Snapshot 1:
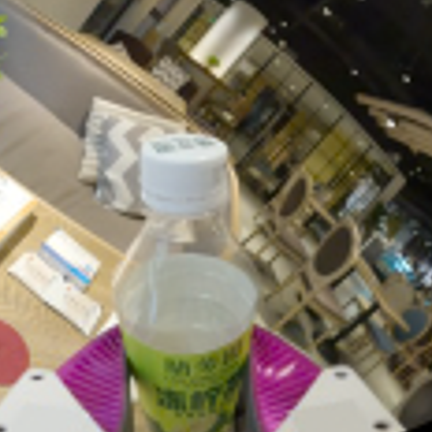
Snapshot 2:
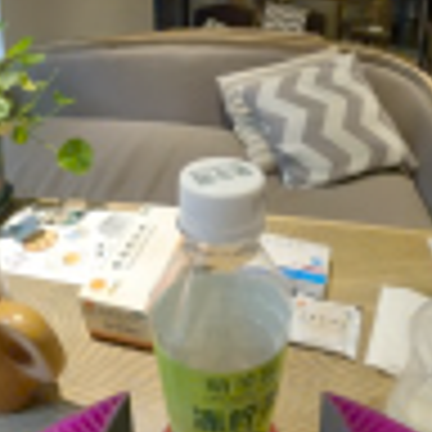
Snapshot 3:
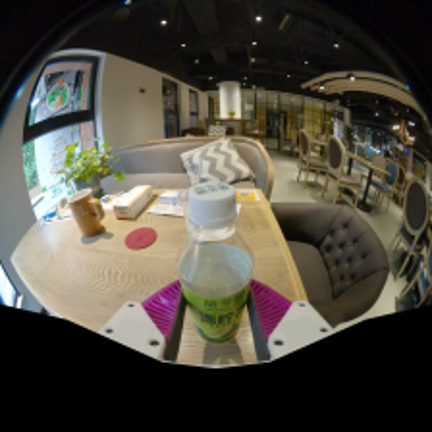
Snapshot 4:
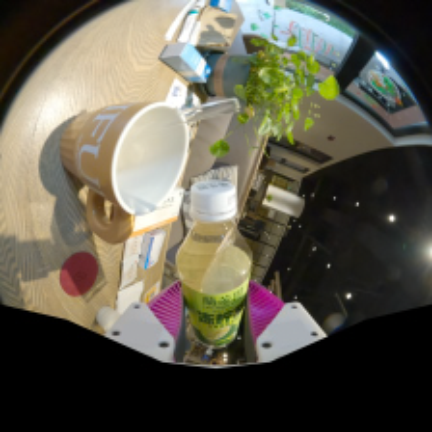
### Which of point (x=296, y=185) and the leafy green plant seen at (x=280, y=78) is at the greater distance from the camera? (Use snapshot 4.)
point (x=296, y=185)

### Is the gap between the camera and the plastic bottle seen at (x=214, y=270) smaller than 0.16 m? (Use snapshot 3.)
yep

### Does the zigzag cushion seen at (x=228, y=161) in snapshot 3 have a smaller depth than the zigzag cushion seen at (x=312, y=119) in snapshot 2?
nope

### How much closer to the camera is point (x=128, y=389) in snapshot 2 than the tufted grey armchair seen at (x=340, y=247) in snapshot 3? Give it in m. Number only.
0.27

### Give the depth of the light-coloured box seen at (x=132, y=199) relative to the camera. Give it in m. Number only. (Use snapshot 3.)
0.49

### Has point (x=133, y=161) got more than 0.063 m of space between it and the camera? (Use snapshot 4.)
yep

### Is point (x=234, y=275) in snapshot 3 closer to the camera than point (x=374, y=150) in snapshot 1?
yep

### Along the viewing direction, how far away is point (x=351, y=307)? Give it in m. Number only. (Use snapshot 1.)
3.88

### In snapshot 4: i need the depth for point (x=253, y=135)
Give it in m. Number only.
1.20

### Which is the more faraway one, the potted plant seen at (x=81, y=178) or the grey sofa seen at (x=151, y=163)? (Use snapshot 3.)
grey sofa

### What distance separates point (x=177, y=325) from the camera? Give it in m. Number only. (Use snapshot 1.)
0.10

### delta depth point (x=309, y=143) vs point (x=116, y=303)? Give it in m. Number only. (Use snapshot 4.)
2.39

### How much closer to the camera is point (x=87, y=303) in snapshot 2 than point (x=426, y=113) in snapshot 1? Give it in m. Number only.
3.34

